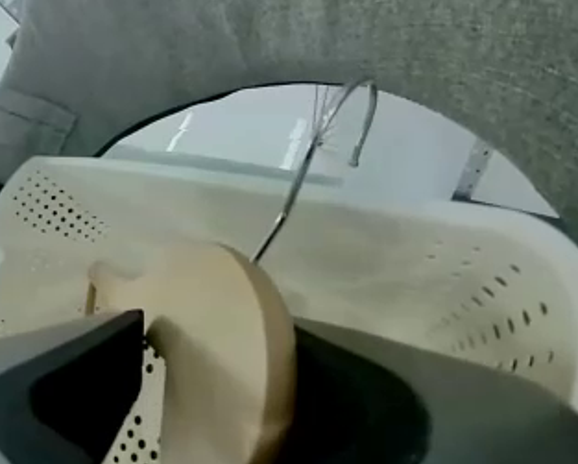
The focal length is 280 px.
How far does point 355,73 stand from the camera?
161 mm

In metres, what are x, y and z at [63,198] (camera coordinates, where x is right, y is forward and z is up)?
(-0.221, 0.217, 0.026)

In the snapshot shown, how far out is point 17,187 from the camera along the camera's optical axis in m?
0.177

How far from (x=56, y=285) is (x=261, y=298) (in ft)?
0.911

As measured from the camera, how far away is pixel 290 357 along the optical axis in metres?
0.082

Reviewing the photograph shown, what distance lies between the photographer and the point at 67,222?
23.0 centimetres

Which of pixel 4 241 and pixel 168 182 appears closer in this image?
pixel 168 182

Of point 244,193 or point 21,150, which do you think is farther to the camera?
point 21,150

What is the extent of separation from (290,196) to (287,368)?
5.2 centimetres

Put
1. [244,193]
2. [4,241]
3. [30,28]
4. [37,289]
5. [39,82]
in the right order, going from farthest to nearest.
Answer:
[37,289]
[4,241]
[39,82]
[30,28]
[244,193]

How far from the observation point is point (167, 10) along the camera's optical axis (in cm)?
14.8

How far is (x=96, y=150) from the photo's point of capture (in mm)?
229

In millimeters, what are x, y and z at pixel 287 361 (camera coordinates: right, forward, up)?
(1, 80, -37)

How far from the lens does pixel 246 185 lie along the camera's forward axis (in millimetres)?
98

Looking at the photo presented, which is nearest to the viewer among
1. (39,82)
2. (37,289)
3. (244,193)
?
(244,193)

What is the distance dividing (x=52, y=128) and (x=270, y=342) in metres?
0.264

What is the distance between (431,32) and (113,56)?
0.225m

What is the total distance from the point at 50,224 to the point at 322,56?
28.9 centimetres

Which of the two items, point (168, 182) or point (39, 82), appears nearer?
point (168, 182)

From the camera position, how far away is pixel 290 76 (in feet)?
0.604

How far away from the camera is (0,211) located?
0.550 ft

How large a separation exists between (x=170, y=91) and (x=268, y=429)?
241 mm

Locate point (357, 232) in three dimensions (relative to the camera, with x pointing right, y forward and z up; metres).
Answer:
(0.021, 0.091, 0.000)
